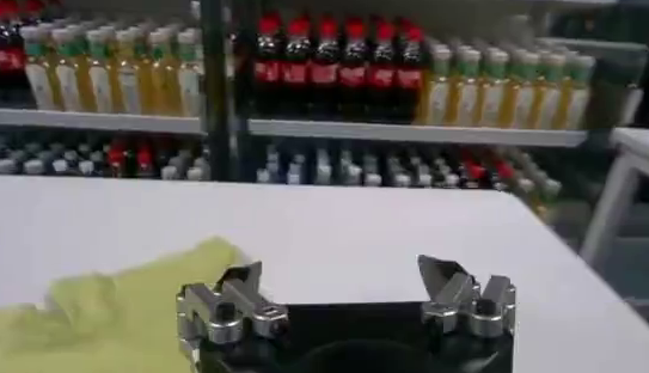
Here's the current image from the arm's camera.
Q1. Okay, the shirt near column 103, row 318 versus pixel column 350, row 99: which one's closer to the camera?
1) pixel column 350, row 99 2) the shirt near column 103, row 318
A1. 2

Q2. What distance is pixel column 398, row 109 from the camera at?
1) 2105 mm 2) 250 mm 3) 508 mm 4) 1034 mm
A2. 4

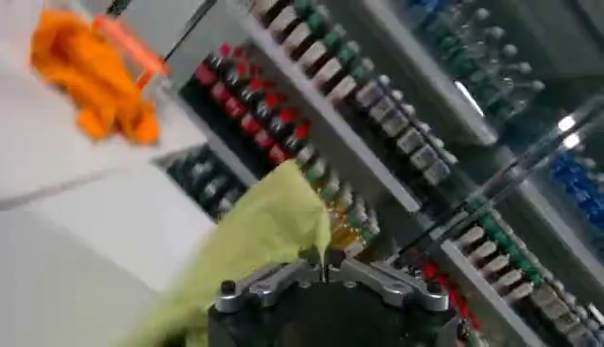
Q3. Okay, pixel column 327, row 168 versus pixel column 346, row 63: which one's closer to the camera?
1) pixel column 346, row 63 2) pixel column 327, row 168
A3. 1

Q4. What distance is pixel column 578, row 180 from the camera at?
1) 588 mm 2) 1099 mm
A4. 2

